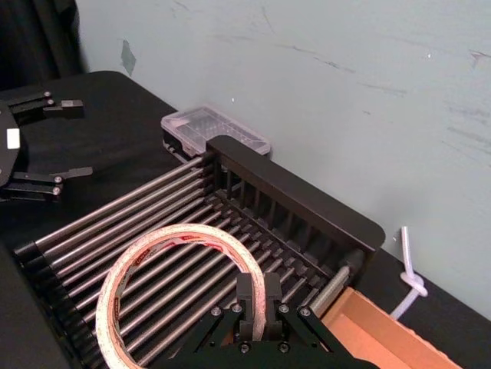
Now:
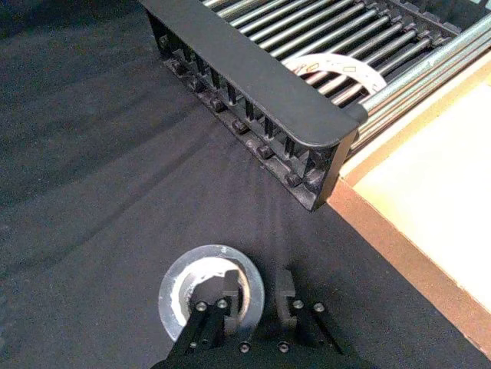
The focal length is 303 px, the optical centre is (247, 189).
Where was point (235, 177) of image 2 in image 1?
out of view
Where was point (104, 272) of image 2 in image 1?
out of view
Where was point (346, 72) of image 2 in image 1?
hidden
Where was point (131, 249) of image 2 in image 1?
out of view
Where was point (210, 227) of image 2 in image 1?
out of view
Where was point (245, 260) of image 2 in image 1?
out of view
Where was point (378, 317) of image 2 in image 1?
out of view
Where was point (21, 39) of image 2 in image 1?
out of view
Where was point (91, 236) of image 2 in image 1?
out of view
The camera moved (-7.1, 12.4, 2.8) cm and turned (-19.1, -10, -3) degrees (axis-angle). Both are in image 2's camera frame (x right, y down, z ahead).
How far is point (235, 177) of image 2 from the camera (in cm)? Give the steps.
Match in image 1: out of view, so can't triangulate
Depth ≈ 23.3 cm
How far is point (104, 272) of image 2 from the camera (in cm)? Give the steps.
Match in image 1: out of view, so can't triangulate
Depth ≈ 20.2 cm
